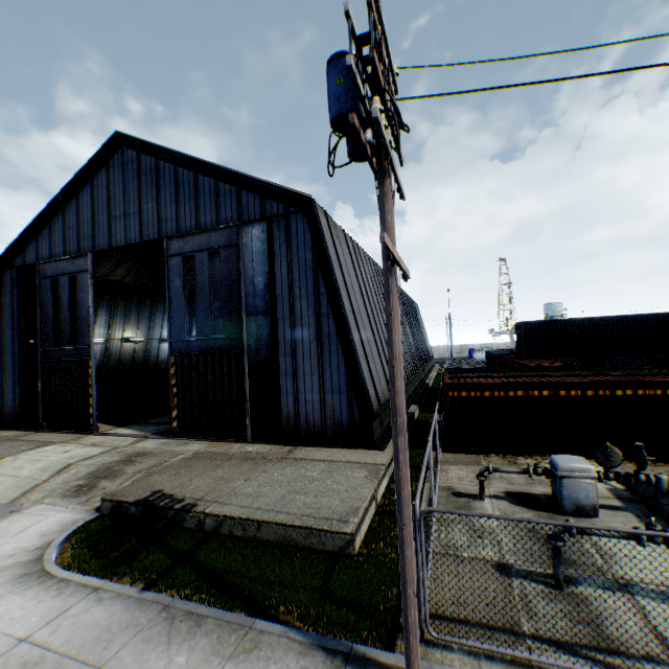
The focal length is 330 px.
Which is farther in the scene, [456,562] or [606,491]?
[606,491]

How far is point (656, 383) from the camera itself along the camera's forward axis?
1209 cm

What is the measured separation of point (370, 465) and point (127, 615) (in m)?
7.74

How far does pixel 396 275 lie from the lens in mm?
4742

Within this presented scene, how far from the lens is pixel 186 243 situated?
56.4 ft

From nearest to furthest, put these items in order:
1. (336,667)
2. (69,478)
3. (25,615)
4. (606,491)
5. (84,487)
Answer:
1. (336,667)
2. (25,615)
3. (606,491)
4. (84,487)
5. (69,478)

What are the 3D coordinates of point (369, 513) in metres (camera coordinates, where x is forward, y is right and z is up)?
(9.19, 0.96, -4.92)

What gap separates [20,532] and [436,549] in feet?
37.9

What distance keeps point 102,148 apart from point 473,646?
25.9 meters

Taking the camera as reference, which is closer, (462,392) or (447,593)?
(447,593)

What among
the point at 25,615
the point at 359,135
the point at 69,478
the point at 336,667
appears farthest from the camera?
the point at 69,478

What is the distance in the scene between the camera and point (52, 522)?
10102mm

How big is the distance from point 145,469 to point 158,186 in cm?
1440

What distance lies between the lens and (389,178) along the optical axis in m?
4.63

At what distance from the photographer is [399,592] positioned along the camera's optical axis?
6.78m

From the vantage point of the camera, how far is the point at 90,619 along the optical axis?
20.6ft

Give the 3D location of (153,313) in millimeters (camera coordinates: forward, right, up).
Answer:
(34562, -18739, 2214)

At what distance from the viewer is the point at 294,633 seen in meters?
5.71

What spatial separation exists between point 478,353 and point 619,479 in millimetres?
50633

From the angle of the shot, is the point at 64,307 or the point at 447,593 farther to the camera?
the point at 64,307

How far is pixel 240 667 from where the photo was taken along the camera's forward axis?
5.16 m

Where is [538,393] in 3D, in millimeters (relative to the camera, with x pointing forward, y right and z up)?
(13336, 8147, -2355)

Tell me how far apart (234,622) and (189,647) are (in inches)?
30.1
